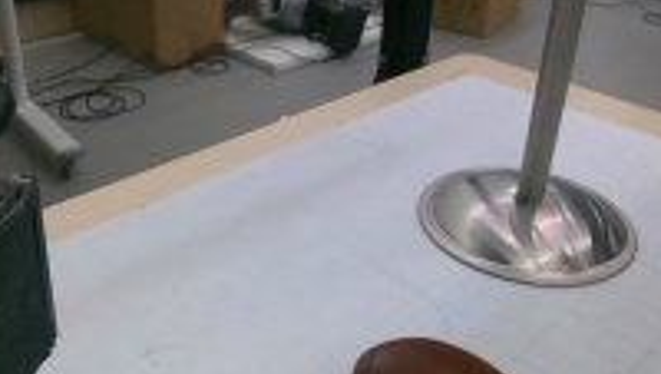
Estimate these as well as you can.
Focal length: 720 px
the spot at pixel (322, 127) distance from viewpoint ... 63.1 cm
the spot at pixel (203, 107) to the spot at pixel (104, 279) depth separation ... 177.8 cm
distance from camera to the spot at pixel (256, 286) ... 43.5 cm
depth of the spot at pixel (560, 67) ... 44.3 cm
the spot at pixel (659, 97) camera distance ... 244.2 cm
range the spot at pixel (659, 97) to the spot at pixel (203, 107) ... 152.9 cm
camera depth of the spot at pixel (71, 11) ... 268.7 cm
